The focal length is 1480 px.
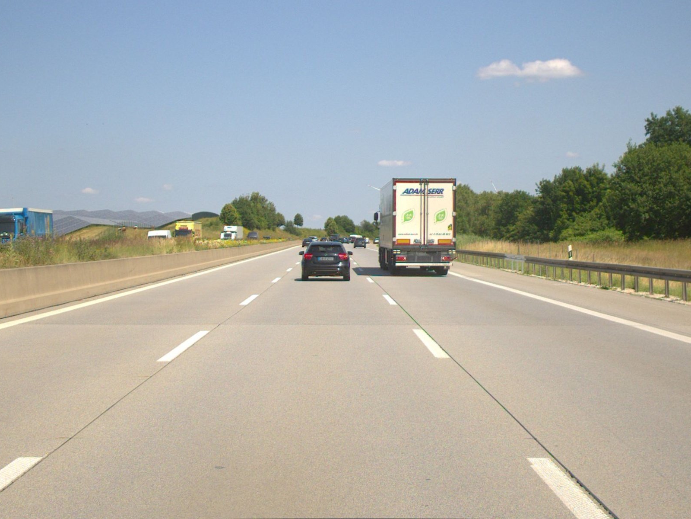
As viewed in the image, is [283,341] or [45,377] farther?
[283,341]

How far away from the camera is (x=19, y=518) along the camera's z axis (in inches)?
322

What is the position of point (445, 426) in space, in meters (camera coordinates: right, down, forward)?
(0.83, 1.37, 12.25)

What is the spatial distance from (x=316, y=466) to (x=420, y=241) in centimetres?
4980

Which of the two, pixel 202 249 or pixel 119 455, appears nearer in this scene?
pixel 119 455

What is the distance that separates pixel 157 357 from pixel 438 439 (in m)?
8.12

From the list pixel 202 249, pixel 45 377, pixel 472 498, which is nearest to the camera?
pixel 472 498

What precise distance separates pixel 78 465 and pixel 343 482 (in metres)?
1.87

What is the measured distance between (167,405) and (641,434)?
4.48 metres

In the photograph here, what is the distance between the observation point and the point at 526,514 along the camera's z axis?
328 inches

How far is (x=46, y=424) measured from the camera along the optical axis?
12.3 metres

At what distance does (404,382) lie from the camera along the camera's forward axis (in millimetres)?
16019

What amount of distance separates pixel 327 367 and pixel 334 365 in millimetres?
516

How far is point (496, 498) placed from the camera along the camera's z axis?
879cm

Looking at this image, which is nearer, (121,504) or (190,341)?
(121,504)

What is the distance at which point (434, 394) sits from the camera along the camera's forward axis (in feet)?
48.3

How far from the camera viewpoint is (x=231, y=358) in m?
19.0

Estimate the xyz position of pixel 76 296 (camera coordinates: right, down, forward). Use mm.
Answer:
(-6296, 860, 34619)

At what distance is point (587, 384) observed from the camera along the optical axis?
620 inches

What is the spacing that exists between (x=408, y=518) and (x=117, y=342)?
13904 millimetres

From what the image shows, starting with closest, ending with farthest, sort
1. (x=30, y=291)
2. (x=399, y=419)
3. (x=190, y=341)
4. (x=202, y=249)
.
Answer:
(x=399, y=419) < (x=190, y=341) < (x=30, y=291) < (x=202, y=249)

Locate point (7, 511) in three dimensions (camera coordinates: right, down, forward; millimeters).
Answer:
(-1920, 1420, 8412)

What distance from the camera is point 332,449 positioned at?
1090 cm
